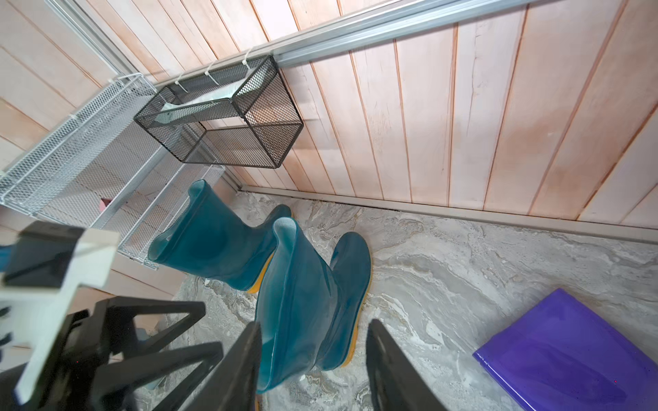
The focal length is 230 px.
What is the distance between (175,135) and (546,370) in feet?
2.48

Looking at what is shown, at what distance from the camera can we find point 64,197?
0.50m

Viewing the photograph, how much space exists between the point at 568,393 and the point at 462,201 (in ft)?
0.97

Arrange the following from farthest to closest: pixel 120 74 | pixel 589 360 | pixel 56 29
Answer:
pixel 120 74 → pixel 56 29 → pixel 589 360

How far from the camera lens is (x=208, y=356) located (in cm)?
18.0

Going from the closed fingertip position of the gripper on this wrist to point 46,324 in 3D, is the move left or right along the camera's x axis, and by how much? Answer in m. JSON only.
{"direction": "left", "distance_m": 0.155}

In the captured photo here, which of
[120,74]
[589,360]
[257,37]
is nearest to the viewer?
[589,360]

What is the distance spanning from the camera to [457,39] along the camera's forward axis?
28.8cm

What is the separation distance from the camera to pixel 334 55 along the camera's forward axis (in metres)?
0.37

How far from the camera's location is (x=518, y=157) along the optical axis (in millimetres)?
364

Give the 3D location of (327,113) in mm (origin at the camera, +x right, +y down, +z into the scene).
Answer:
(24, -168, 463)

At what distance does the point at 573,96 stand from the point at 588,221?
240mm

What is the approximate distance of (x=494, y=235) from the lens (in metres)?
0.43

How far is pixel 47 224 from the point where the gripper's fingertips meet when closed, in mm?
174

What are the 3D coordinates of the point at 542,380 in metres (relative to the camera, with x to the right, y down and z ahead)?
(0.287, 0.209, 0.291)

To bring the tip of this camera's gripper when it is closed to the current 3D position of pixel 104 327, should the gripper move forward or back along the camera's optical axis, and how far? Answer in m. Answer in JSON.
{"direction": "forward", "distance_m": 0.077}

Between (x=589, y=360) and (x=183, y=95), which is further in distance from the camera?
(x=183, y=95)

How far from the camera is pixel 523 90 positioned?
0.30 m

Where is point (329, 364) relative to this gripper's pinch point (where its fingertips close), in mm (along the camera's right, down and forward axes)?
(23, 203, 291)

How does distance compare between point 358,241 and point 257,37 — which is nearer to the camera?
point 257,37

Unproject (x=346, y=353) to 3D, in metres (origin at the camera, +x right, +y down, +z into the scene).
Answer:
(0.055, 0.248, 0.405)

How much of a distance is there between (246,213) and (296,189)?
7.36 inches

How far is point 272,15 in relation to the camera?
0.36 m

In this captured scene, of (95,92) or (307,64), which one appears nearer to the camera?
(307,64)

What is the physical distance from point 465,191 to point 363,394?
396 millimetres

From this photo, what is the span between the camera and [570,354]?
0.962 ft

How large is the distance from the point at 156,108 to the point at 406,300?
644mm
